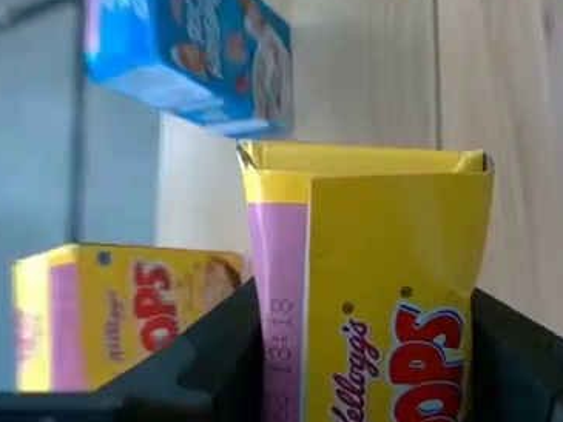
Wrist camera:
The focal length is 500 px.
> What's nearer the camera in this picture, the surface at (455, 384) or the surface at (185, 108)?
surface at (455, 384)
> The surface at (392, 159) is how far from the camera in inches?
3.0
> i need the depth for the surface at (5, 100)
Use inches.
89.2
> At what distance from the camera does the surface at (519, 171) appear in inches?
14.9
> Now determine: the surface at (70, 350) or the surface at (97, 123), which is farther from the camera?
surface at (97, 123)
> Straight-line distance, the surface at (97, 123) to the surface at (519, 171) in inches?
71.5
